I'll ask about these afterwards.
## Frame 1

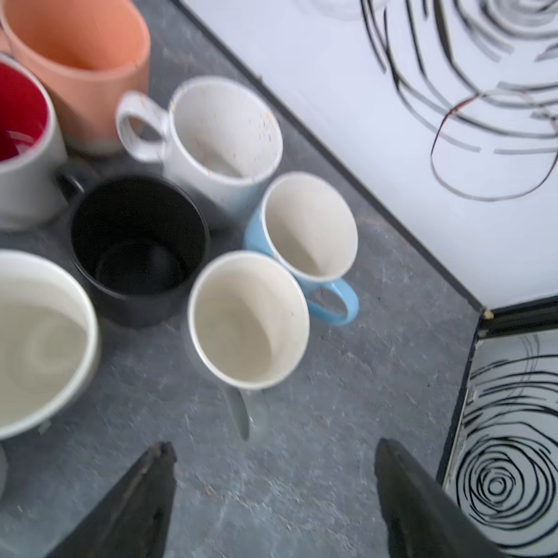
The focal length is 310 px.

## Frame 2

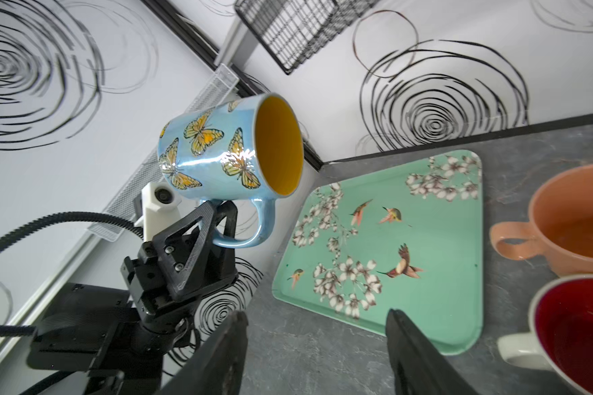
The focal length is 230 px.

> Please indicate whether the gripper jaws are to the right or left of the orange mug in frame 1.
right
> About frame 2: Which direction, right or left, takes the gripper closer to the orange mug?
right
